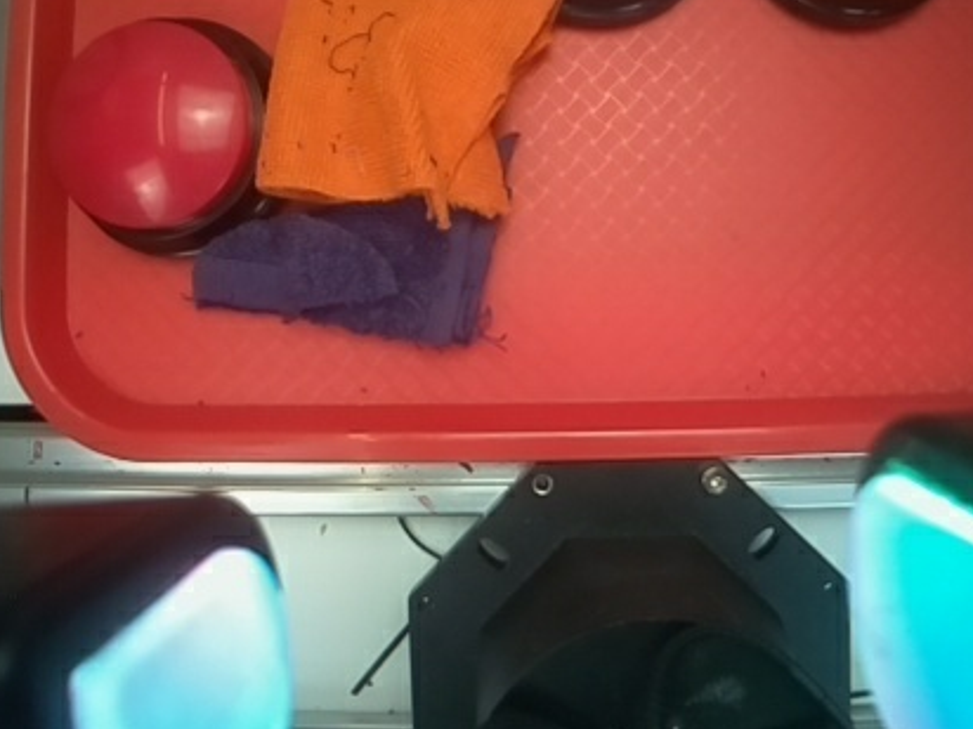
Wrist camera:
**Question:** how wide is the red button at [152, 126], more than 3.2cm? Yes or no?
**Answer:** yes

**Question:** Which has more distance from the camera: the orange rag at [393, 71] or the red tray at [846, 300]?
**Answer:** the red tray

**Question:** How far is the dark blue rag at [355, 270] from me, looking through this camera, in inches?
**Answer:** approximately 10.2in

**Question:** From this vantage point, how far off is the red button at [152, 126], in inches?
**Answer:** approximately 9.7in

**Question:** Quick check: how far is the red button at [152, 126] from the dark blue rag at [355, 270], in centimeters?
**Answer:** approximately 8.0cm

